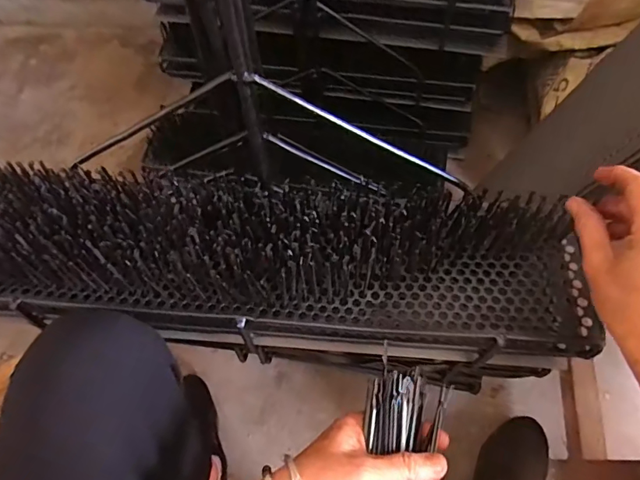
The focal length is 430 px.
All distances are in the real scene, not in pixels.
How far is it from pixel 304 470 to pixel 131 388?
0.163 meters

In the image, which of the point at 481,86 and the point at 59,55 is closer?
the point at 481,86

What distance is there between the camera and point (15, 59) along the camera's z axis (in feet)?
3.920

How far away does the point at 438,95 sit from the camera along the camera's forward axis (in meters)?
0.823

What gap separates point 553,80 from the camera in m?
0.836

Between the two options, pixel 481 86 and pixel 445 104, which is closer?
pixel 445 104

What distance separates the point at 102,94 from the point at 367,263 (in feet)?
3.261

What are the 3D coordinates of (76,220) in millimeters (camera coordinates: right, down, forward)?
(-219, -17, 389)

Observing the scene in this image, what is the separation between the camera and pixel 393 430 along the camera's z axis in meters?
0.318

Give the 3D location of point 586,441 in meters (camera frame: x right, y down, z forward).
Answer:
(0.389, 0.295, 0.638)

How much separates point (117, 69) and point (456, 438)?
1.202 meters

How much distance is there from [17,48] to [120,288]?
1181mm

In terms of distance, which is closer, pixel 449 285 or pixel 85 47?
pixel 449 285

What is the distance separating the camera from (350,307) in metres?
0.395

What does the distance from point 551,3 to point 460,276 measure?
708 mm

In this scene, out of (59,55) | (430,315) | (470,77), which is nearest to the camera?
(430,315)

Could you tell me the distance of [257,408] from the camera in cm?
76.0

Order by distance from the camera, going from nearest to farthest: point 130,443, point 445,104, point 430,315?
1. point 130,443
2. point 430,315
3. point 445,104

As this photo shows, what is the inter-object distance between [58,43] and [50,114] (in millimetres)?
252

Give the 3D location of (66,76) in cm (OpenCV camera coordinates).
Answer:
(-68.8, -44.5, 117.2)

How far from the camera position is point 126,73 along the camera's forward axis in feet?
3.845

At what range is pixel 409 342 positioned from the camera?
40.2 cm

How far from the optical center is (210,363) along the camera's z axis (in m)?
0.790
